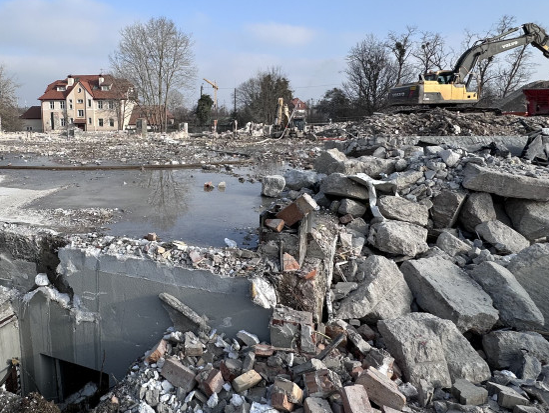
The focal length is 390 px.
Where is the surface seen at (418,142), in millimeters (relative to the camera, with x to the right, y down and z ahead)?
(2234, -1073, 6966)

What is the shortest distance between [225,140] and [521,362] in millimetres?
13988

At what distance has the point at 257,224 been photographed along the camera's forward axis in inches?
182

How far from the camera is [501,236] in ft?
15.4

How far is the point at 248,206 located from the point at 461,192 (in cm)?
246

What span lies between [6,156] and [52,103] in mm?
38999

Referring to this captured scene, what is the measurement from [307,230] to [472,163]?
2610 millimetres

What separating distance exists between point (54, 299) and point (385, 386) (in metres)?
2.98

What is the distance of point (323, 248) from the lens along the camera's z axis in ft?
11.4

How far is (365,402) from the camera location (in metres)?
2.35

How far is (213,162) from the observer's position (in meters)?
9.47

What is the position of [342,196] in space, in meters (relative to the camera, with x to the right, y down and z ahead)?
(0.68, -0.12, 4.46)

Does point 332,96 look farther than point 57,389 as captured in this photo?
Yes

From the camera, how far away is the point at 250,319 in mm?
3081

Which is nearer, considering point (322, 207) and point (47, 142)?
point (322, 207)

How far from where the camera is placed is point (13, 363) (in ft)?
11.6

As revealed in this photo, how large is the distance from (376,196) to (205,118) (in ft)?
112

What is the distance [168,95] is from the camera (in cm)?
2718

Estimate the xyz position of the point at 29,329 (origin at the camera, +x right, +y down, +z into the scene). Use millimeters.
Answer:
(-2582, 1305, 3650)

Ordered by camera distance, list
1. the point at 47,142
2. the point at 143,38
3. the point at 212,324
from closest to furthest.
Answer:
the point at 212,324, the point at 47,142, the point at 143,38

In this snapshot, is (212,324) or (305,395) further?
(212,324)

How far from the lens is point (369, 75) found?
35.1 metres

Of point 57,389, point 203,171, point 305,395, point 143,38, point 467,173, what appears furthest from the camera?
point 143,38
